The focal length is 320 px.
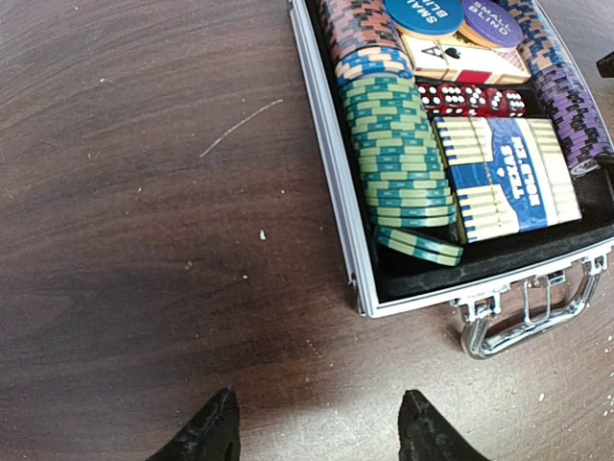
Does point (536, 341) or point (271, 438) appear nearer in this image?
point (271, 438)

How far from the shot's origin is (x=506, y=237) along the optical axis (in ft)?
0.467

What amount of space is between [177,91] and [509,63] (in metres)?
0.210

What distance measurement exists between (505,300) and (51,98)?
1.043ft

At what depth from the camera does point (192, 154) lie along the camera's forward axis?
0.159 metres

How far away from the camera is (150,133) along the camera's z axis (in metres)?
0.159

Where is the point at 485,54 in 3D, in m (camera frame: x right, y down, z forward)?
(0.108, -0.117, 0.161)

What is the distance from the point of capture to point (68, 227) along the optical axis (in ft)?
0.477

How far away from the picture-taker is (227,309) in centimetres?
14.7

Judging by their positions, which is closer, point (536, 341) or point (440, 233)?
point (440, 233)

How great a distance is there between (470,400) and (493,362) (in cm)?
2.5

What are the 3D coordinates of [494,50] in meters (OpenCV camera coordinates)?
(0.117, -0.123, 0.163)

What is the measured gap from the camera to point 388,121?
4.97 inches

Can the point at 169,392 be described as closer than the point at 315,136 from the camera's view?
Yes

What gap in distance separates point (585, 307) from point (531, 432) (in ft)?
0.300

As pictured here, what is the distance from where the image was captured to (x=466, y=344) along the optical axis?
0.450 ft

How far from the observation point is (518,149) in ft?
0.489

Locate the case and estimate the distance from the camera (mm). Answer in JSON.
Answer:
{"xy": [357, 260], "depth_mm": 123}
